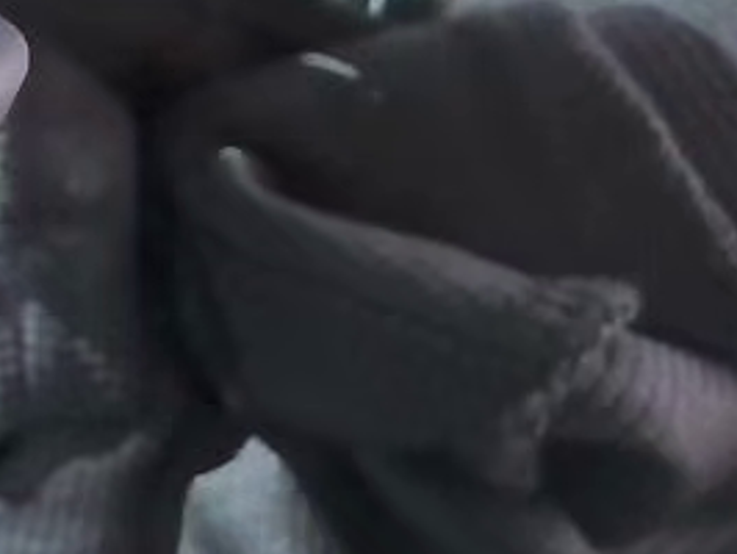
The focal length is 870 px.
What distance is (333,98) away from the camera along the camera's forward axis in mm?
104

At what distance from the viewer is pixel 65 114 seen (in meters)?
0.099

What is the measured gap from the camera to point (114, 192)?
0.098 metres

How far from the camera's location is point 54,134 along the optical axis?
0.097 metres

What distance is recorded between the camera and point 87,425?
9.7 cm

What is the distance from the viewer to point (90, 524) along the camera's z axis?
0.310ft

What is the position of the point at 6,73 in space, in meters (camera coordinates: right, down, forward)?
(-0.023, -0.014, 0.055)

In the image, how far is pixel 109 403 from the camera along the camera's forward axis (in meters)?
0.097

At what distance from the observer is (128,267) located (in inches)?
3.82

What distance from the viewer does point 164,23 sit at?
105 millimetres
